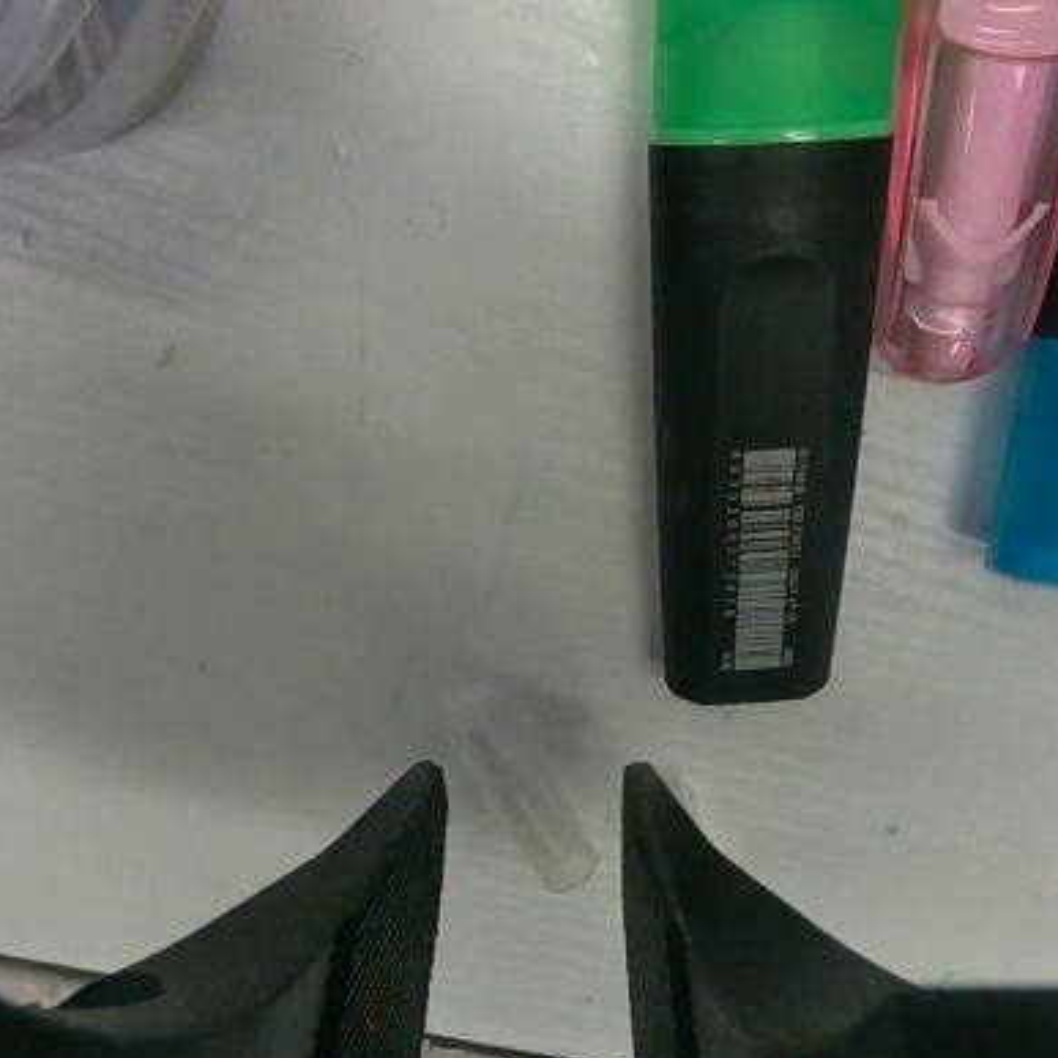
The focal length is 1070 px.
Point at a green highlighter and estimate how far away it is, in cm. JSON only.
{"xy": [775, 88], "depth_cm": 11.2}
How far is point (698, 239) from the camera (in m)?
0.12
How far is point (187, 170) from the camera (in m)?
0.12
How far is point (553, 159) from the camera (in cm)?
12.7
